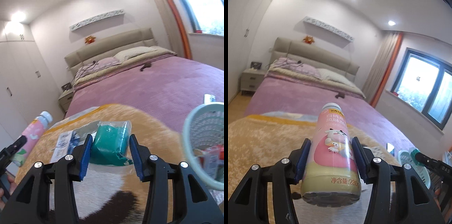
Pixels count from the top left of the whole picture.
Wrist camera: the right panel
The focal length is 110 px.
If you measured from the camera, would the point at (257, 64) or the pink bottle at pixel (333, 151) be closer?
the pink bottle at pixel (333, 151)

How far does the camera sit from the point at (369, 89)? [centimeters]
approximately 263.4 cm

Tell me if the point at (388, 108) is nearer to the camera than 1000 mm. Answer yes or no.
no

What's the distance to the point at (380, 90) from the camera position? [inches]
approximately 93.7 in

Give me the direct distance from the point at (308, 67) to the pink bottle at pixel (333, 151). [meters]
approximately 1.611 m

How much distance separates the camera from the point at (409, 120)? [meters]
approximately 1.769 m

